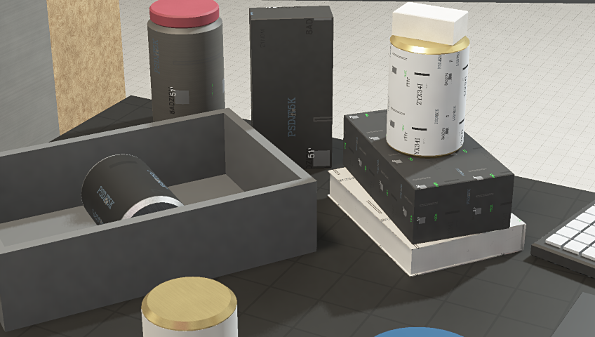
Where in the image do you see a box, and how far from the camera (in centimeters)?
[293, 81], 121.6 centimeters

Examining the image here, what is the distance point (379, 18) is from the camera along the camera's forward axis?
386.8 cm

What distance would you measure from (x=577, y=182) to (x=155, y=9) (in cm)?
168.0

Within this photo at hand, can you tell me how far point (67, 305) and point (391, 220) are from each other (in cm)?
31.2

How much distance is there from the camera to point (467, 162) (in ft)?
3.522

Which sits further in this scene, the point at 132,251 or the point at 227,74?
the point at 227,74

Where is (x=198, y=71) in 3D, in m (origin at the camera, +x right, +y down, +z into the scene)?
(-0.112, -0.110, 1.305)

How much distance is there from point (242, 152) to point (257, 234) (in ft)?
0.503

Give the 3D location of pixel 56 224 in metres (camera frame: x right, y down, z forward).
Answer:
(-0.240, 0.056, 1.141)

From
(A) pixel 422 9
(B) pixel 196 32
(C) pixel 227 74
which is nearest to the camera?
(A) pixel 422 9

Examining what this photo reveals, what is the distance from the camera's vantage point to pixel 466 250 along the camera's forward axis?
1.072 meters

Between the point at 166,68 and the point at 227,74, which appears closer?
the point at 166,68

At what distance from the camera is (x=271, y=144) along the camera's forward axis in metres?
1.139

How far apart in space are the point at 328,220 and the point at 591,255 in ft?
0.854

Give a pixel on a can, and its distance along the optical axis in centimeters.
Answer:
(426, 97), 105.0 centimeters

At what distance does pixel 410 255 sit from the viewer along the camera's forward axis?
104.9cm

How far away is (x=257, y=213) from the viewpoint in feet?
3.439

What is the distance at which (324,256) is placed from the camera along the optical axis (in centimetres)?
108.9

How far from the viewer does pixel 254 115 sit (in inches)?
48.39
